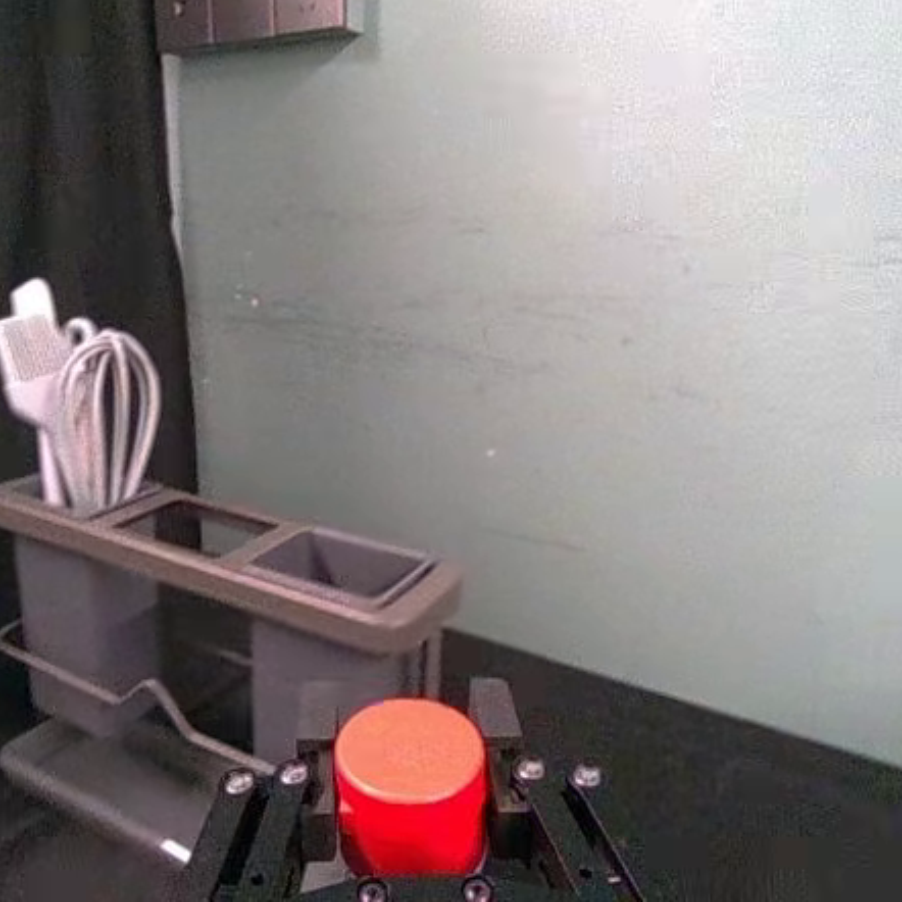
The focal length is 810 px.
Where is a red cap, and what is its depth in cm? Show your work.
Location: (407, 758)
Endpoints: (337, 787), (484, 787)
Apparent size = 484 - 337 = 147 px
Actual size ≈ 2.3 cm
Distance from the camera = focal length × actual size / apparent size = 810 × 2.3 / 147 = 12.7 cm
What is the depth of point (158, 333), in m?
1.05
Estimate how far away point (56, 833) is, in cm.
40.0
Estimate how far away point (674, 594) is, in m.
0.81
